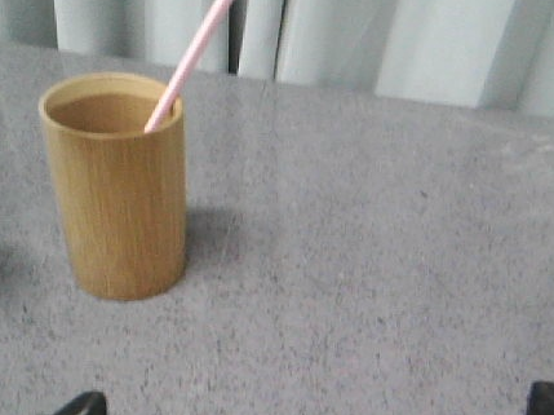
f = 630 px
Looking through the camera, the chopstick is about 15 inches away.
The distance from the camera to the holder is 15 inches.
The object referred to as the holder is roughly 6 inches long.
